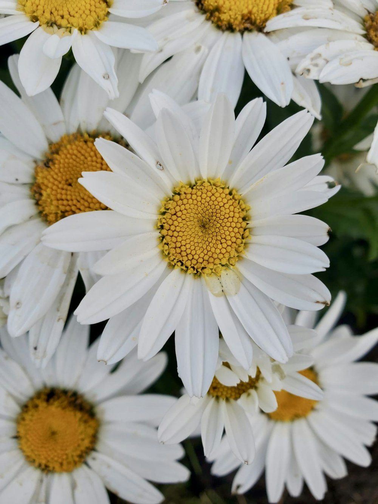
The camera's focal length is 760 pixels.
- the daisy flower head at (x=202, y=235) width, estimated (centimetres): 7
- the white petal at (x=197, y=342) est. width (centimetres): 1
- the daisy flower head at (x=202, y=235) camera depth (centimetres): 20
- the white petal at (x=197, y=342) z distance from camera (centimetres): 20
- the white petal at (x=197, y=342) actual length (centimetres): 3
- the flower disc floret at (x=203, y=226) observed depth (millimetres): 205
